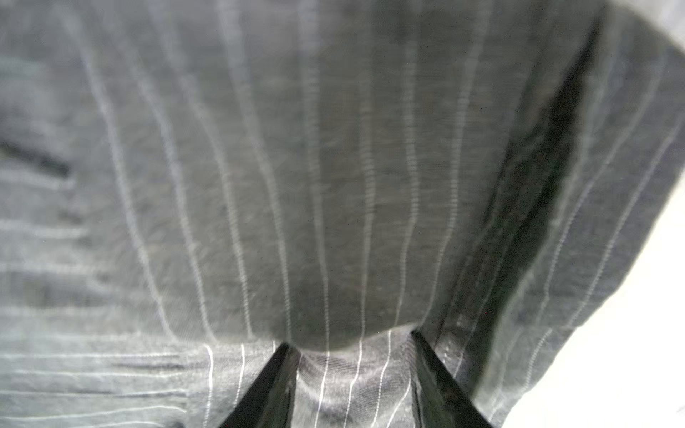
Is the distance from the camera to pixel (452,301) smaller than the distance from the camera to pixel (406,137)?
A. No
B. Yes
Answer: A
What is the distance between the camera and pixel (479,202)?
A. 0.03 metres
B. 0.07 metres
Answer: B
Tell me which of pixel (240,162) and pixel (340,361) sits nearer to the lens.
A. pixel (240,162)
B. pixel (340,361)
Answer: A
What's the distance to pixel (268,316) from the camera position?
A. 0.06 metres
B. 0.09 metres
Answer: B
